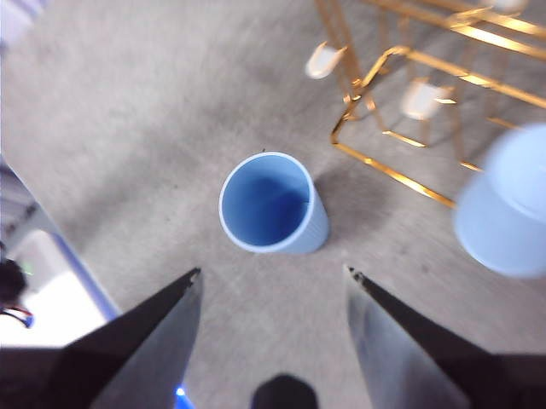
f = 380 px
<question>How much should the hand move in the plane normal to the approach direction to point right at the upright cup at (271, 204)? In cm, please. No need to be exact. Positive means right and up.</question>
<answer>-1, -7</answer>
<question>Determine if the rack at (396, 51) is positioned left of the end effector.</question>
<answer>No</answer>
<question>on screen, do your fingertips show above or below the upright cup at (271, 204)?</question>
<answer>Below</answer>
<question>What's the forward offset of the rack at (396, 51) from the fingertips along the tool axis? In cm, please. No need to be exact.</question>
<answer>35</answer>
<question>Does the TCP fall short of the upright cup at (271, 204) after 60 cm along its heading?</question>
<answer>No</answer>
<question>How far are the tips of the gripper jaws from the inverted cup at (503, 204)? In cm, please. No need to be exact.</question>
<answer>16</answer>
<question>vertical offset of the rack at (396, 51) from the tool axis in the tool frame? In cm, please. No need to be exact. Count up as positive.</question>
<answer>7</answer>
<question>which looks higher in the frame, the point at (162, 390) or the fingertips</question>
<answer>The fingertips</answer>
